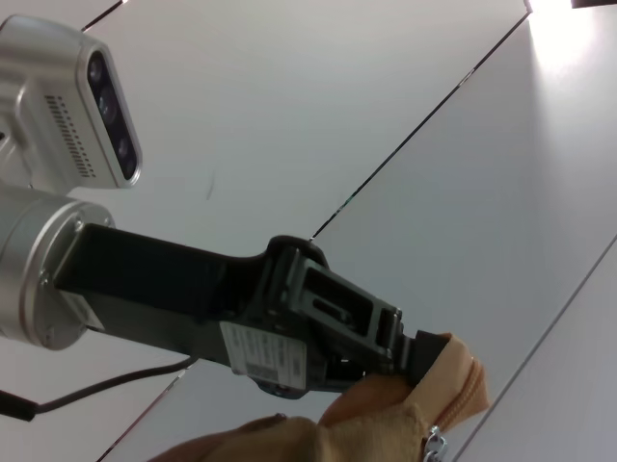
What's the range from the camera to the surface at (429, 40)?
88.4 cm.
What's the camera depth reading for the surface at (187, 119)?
72.6 cm.
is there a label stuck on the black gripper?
yes, there's a pale printed label on its side.
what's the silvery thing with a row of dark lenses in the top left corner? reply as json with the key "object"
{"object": "camera"}
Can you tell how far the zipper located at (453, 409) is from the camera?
19.9 cm.
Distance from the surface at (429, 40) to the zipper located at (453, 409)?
77.8 cm.
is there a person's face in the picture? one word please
no
